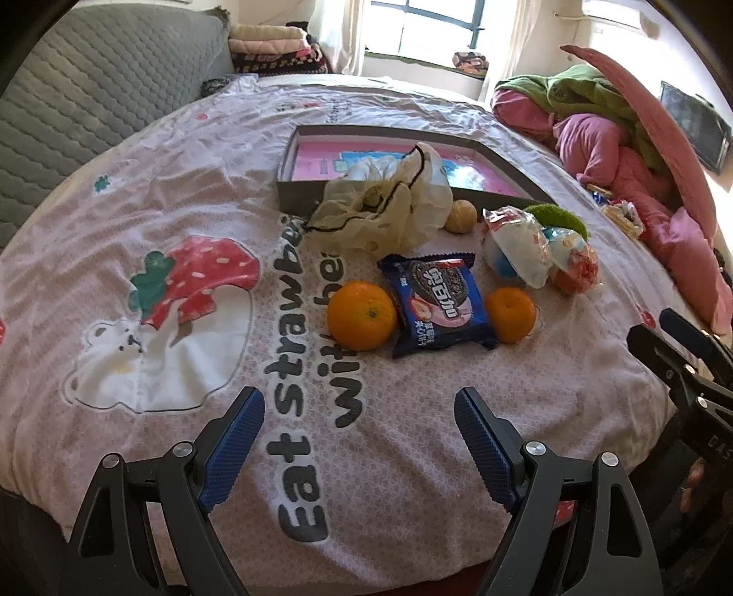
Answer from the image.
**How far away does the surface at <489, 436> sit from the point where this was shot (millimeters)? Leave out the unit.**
79

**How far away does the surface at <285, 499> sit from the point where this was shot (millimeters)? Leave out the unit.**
103

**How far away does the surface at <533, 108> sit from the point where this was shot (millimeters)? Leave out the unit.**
672

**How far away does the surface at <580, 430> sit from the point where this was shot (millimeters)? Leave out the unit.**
127

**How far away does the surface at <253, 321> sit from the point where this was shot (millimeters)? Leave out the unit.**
158

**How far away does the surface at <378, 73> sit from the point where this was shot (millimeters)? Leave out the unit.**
2006

